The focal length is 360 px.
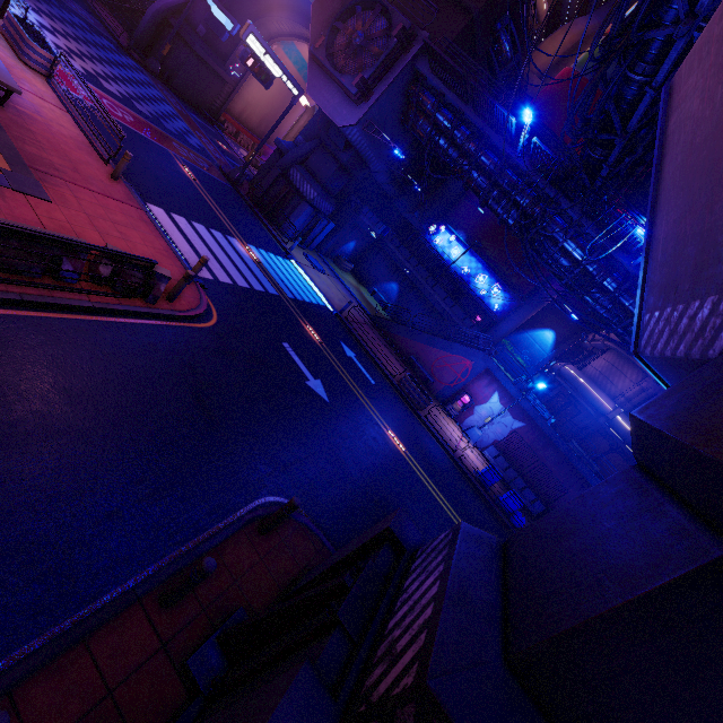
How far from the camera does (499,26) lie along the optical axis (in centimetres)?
2605

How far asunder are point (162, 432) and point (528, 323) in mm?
41808

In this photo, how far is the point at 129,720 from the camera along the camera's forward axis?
161 inches

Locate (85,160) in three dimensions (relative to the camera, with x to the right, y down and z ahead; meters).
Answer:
(-8.97, -6.51, 11.73)

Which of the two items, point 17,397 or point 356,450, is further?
point 356,450

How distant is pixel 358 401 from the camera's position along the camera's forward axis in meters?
15.7

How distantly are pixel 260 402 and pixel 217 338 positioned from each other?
2.44 meters

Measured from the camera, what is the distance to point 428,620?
137 inches

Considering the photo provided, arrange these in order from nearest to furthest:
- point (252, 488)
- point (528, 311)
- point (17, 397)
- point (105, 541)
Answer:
1. point (105, 541)
2. point (17, 397)
3. point (252, 488)
4. point (528, 311)

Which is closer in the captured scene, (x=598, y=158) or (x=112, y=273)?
(x=112, y=273)

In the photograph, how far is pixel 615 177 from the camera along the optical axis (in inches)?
773

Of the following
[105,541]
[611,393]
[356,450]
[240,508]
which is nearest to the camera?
[105,541]

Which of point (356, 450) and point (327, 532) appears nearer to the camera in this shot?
point (327, 532)

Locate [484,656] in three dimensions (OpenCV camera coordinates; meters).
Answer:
(1.02, 2.45, 3.00)

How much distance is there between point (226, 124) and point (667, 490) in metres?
44.2

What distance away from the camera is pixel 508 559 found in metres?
4.31

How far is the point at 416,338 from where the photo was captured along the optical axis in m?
26.6

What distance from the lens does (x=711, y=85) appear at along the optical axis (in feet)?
16.4

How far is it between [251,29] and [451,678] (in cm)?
2551

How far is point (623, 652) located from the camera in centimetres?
269

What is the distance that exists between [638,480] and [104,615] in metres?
6.53

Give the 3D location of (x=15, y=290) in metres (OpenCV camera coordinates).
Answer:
(-6.39, -1.30, 6.68)

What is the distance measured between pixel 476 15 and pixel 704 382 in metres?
28.8
